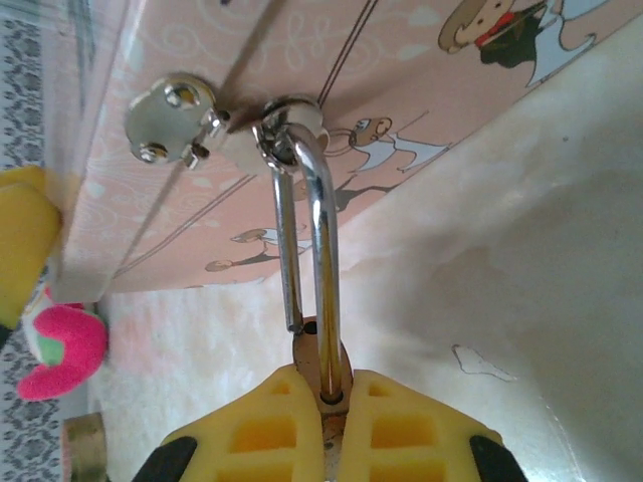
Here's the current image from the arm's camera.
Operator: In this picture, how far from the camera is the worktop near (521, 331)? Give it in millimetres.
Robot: 95
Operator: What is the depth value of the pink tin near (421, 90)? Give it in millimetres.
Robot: 81
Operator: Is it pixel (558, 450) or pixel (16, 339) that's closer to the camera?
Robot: pixel (558, 450)
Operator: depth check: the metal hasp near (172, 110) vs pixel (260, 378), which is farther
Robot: pixel (260, 378)
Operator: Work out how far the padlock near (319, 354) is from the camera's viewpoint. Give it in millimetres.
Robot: 84
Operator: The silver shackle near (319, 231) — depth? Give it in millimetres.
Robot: 72
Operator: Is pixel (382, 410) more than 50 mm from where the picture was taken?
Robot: yes
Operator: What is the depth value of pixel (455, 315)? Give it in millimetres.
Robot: 110
